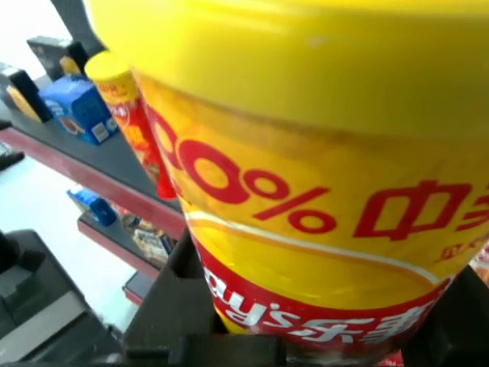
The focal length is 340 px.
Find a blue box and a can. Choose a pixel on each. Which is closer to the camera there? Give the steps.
Blue box: at (70, 97), depth ≈ 58.7 cm
Can: at (108, 71), depth ≈ 36.9 cm
Comparison: 36.9 < 58.7
Answer: can
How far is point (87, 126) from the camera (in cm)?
61.3
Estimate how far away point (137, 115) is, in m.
0.397
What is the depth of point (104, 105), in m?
0.629
